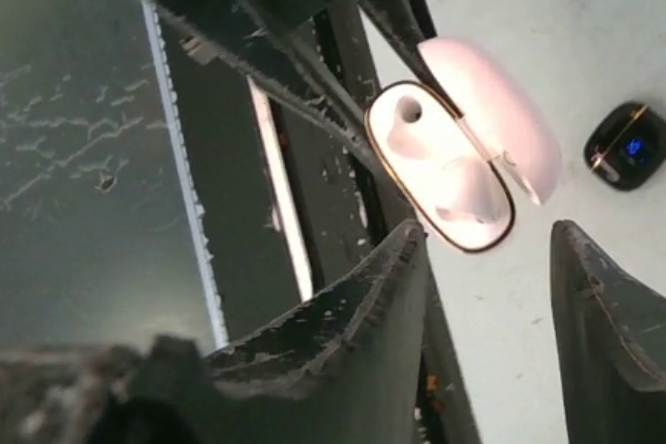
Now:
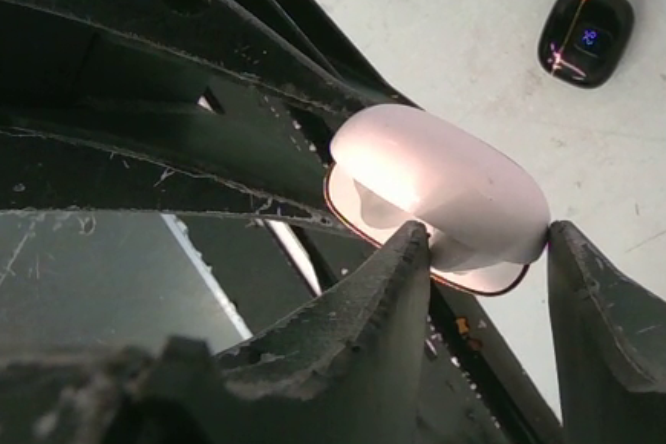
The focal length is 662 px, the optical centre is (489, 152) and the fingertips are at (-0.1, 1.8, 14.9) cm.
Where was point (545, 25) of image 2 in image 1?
[597, 128]
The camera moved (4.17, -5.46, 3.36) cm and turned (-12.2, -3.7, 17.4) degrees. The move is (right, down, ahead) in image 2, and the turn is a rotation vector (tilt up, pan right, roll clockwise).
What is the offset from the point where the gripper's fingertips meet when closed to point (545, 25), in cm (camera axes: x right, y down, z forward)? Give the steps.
Match in image 1: (597, 128)
Lens distortion: small
With the camera's turn undone = (597, 128) rotated by (12.2, 3.7, -17.4) degrees = (611, -56)
Disparity in y = -56 - 25 = -81 px
Pixels from centre = -56 - 152 = -208 px
Depth = (focal length · move down - pixels from centre · move ahead) / disparity = (662 · (-5.46) - (-208) · 3.36) / (-81) = (-3614.52 - (-698.88)) / (-81) = -2915.64 / (-81) = 36.0 cm
Right of the camera = (x - centre x) · depth / focal length = (545 - 489) · 36.0 / 662 = 3.0 cm
Down from the camera = (y - centre y) · depth / focal length = (25 - 152) · 36.0 / 662 = -6.9 cm
Offset = (right, down, depth) - fingertips = (3.0, -6.9, 36.0) - (-0.1, 1.8, 14.9) = (3.1, -8.7, 21.1) cm
If I closed now, would that point be between the fingertips? no
